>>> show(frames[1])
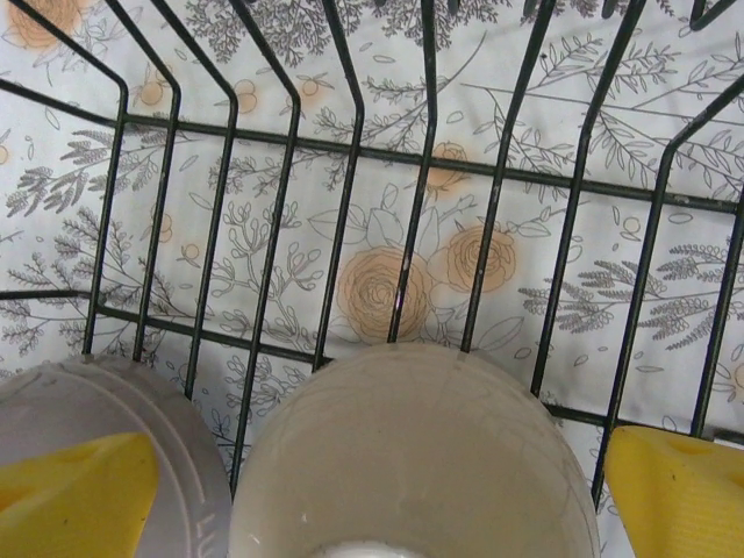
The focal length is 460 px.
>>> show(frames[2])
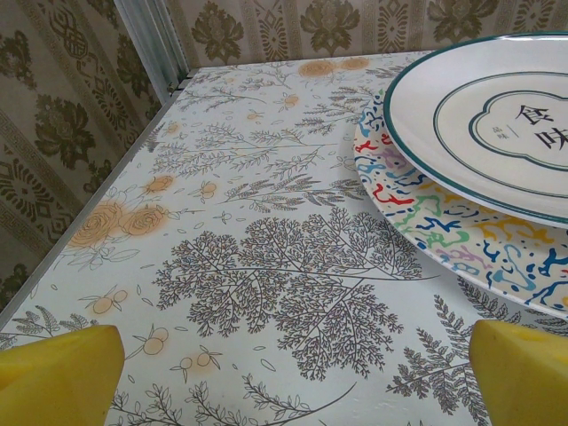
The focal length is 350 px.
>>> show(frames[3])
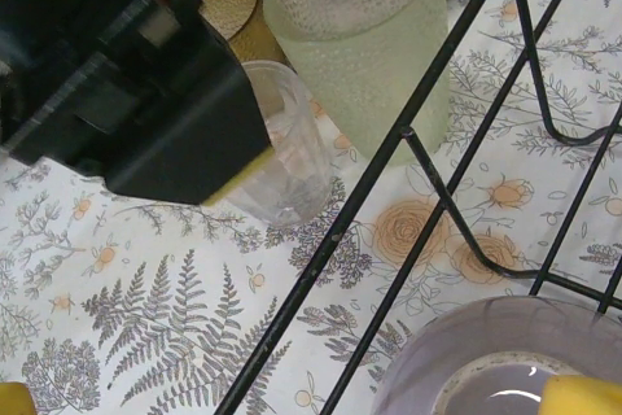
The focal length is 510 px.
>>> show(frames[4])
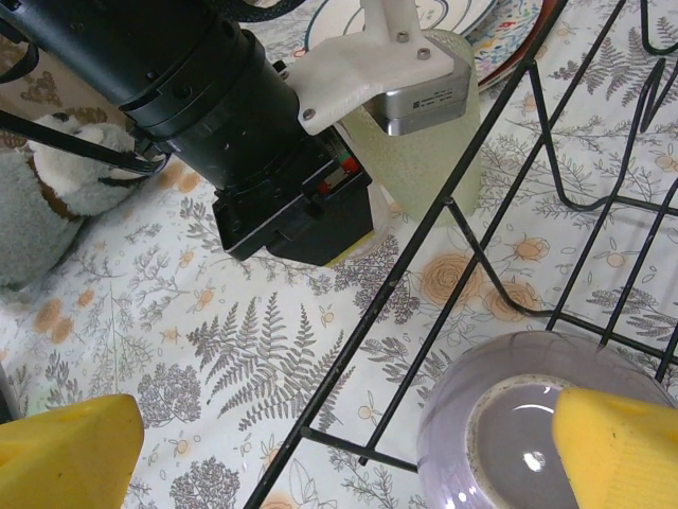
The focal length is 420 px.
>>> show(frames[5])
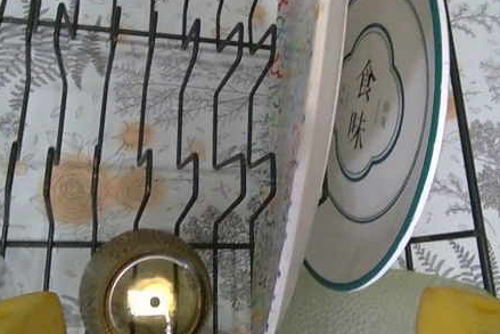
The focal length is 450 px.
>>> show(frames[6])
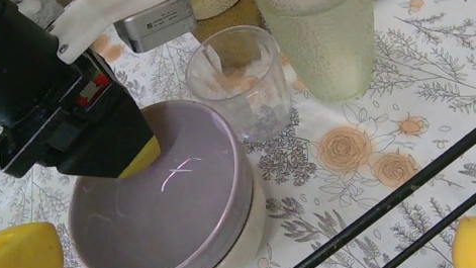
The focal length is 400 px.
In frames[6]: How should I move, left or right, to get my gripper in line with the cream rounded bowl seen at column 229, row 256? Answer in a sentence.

Relative to my fingers, the cream rounded bowl seen at column 229, row 256 is on my left.

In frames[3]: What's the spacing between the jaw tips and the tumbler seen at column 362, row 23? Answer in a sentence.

The straight-line distance between the gripper tips and the tumbler seen at column 362, row 23 is 16.2cm.

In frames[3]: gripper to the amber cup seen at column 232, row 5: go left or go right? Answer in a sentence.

Relative to the end effector, the amber cup seen at column 232, row 5 falls on the left.

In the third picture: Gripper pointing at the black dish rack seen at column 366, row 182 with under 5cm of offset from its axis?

yes

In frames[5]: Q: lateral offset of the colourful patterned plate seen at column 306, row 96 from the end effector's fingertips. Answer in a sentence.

Seen from the wrist camera, the colourful patterned plate seen at column 306, row 96 is offset from the fingertips by 1.5cm to the right.

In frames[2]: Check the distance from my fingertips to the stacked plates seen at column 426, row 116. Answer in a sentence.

Distance from the claw tips to the stacked plates seen at column 426, row 116 is estimated at 20.0cm.

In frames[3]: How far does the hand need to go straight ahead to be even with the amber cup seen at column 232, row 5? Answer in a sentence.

For the fingertips to be even with the amber cup seen at column 232, row 5, the arm must advance 26.0cm.

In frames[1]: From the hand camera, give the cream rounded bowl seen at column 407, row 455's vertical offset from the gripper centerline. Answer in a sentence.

The vertical component of the cream rounded bowl seen at column 407, row 455's offset from the gripper axis, in the wrist image, is 0.6cm down.

